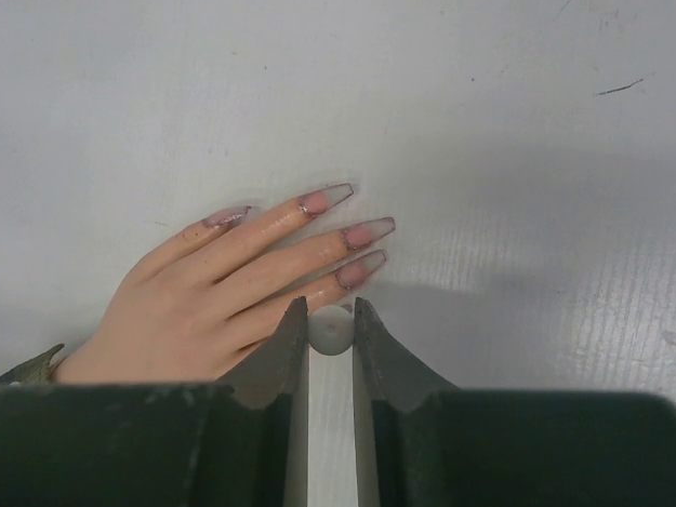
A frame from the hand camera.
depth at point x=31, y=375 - 233 millimeters
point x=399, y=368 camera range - 87 millimeters
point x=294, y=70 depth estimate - 213 millimeters
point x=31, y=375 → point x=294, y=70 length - 221 millimeters
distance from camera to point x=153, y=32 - 259 millimeters
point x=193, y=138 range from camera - 242 millimeters
